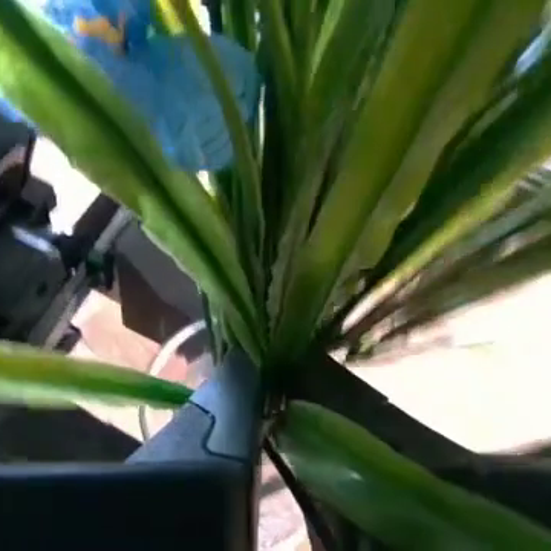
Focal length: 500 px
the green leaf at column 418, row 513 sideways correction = Right by 0.6cm
